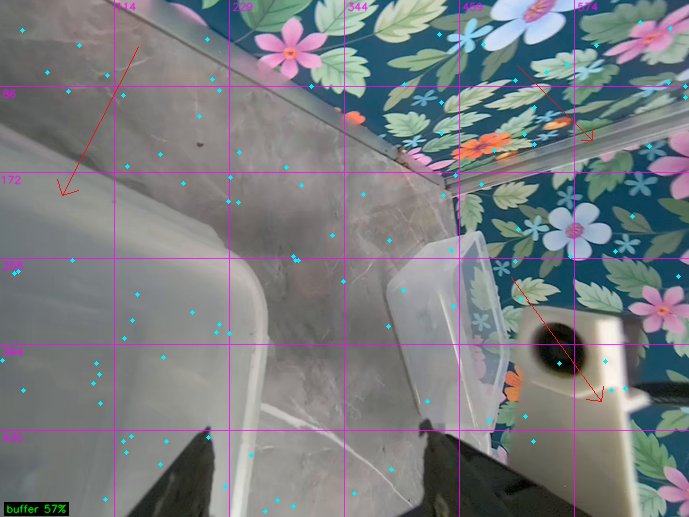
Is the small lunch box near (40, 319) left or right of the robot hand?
left
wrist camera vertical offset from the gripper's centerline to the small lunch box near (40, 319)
0.6 cm up
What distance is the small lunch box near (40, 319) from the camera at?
13.5 cm
